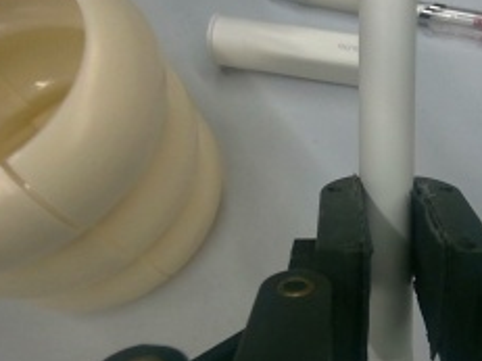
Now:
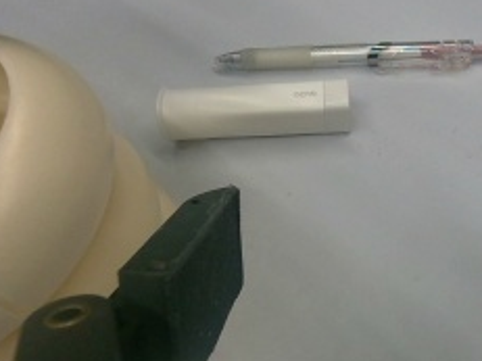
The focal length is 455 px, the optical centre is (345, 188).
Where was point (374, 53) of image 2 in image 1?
[427, 13]
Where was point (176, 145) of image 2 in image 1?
[220, 70]
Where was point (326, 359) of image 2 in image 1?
hidden
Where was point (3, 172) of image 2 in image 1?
[77, 112]
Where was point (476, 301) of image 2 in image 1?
hidden
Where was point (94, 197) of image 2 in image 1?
[148, 138]
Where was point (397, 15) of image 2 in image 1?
out of view
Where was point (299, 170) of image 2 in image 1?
[330, 119]
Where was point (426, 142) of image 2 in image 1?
[455, 117]
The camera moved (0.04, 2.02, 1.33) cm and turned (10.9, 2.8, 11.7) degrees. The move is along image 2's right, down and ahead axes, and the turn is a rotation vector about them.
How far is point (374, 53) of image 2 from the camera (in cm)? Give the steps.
Match in image 1: (427, 13)
Lens distortion: small
Corrected for the turn = (427, 13) rotated by (-10.9, -2.8, -11.7) degrees = (374, 97)
Disparity in y = 97 - 53 = 44 px
Pixels from centre = 97 - 188 = -91 px
Depth = (focal length * move down - pixels from centre * move ahead) / disparity = (455 * 2.02 - (-91) * 1.33) / 44 = (919.1 - (-121.03)) / 44 = 1040.13 / 44 = 23.6 cm
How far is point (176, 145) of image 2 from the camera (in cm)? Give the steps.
Match in image 1: (220, 70)
Lens distortion: small
Corrected for the turn = (220, 70) rotated by (-10.9, -2.8, -11.7) degrees = (187, 187)
Disparity in y = 187 - 145 = 42 px
Pixels from centre = 187 - 188 = -1 px
Depth = (focal length * move down - pixels from centre * move ahead) / disparity = (455 * 2.02 - (-1) * 1.33) / 42 = (919.1 - (-1.33)) / 42 = 920.43 / 42 = 21.9 cm
